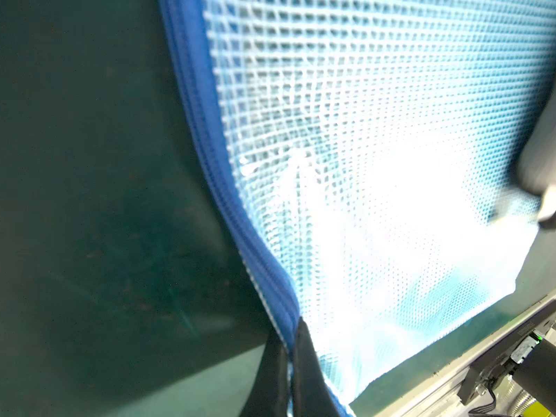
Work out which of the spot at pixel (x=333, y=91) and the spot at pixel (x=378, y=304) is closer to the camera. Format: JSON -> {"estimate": "spot at pixel (x=333, y=91)"}
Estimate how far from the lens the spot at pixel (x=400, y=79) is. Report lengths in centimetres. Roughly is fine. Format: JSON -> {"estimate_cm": 7}
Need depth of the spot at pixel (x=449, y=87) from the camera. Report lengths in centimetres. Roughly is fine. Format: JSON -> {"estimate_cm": 8}
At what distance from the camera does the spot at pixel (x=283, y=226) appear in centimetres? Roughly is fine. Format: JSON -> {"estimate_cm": 8}
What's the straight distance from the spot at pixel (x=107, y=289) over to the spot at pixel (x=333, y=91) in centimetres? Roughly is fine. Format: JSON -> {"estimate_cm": 8}
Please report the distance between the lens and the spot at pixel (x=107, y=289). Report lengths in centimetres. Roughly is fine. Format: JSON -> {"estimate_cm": 7}
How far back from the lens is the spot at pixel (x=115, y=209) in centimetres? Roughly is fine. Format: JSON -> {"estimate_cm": 6}
